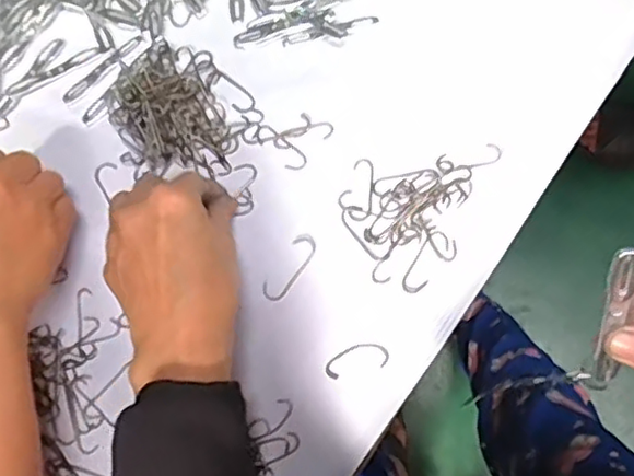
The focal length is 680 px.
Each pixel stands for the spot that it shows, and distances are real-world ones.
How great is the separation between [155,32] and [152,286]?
0.726 ft

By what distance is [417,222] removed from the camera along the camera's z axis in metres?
0.436

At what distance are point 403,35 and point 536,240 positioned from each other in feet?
2.570

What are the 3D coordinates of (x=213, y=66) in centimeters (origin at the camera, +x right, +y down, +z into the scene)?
(-7.2, -12.2, 48.3)

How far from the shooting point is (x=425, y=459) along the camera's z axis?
1121 mm

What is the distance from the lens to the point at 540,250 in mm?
1166

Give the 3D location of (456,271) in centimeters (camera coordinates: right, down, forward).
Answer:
(8.8, 2.1, 42.5)

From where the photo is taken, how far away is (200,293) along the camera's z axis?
356 mm

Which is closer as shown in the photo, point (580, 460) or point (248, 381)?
point (248, 381)

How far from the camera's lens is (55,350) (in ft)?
1.462

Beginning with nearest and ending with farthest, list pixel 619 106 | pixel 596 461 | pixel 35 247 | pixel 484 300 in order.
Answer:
pixel 35 247 < pixel 596 461 < pixel 484 300 < pixel 619 106

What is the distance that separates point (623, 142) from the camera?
3.847 ft

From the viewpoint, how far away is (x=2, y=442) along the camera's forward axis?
346 millimetres

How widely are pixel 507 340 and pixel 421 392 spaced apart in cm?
28.5

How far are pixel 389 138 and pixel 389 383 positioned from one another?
161 millimetres

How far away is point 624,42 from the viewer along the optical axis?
1.477 ft

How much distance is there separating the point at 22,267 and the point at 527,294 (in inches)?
36.38

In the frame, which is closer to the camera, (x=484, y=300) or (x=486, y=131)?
(x=486, y=131)

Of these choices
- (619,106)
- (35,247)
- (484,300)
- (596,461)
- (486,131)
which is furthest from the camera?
(619,106)

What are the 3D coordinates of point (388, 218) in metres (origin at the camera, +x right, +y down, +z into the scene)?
(0.047, -0.013, 0.441)

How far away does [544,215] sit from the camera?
1186 millimetres

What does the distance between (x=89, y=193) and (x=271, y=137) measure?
0.127 meters
